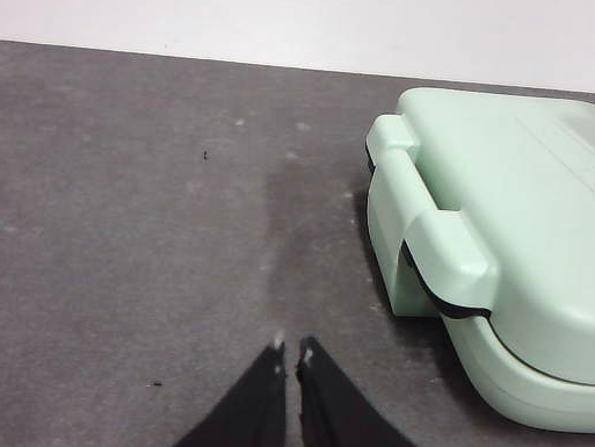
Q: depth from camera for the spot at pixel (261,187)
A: 0.419 m.
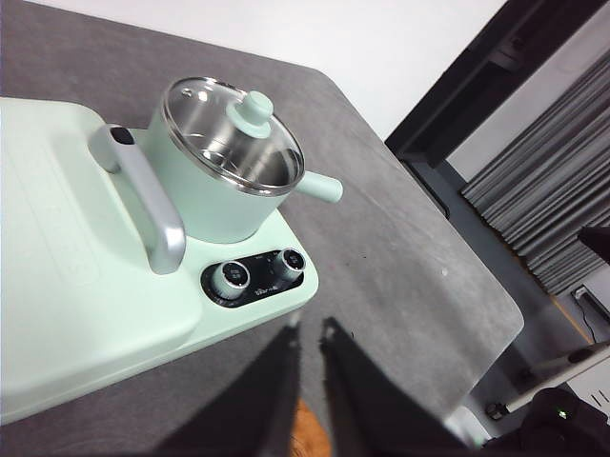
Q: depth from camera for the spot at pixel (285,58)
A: 1.030 m.
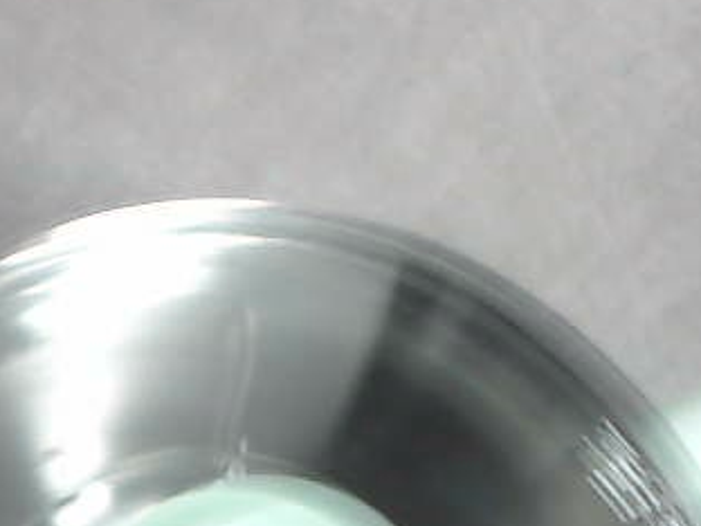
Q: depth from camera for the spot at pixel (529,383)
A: 0.187 m.
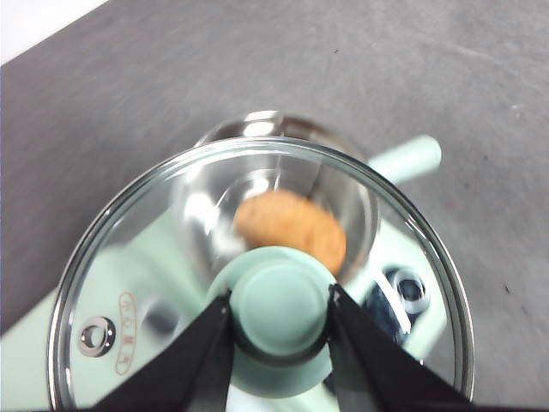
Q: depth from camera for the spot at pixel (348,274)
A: 0.278 m.
